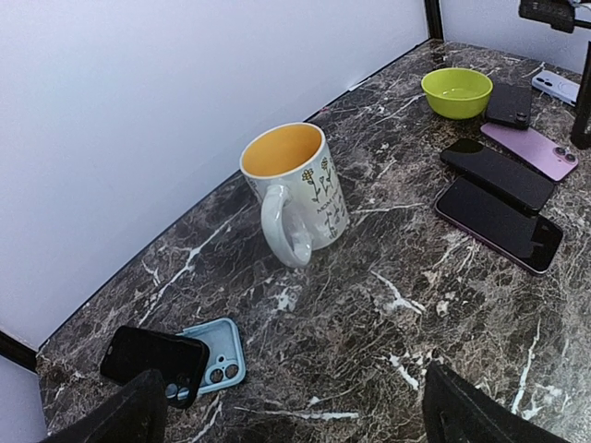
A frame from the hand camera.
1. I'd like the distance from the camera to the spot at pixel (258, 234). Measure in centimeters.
It's 40.4 cm away.
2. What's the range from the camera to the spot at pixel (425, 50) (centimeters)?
I'd say 62.0 cm.
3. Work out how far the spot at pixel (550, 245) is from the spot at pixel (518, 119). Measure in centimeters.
The distance is about 21.0 cm.
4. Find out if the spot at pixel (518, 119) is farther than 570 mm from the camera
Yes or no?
No.
